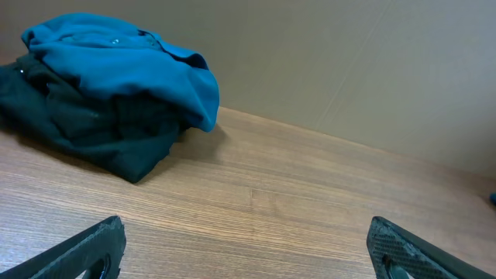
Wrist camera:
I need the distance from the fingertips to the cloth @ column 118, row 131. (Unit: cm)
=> approximately 28.9 cm
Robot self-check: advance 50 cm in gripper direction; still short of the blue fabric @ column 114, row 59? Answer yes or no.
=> no
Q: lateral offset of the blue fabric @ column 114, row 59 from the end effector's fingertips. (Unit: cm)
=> left: 17.1 cm
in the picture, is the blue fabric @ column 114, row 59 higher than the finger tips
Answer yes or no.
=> yes
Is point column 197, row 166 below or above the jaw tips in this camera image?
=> above
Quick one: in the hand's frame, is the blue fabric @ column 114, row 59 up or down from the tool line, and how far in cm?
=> up: 2.4 cm
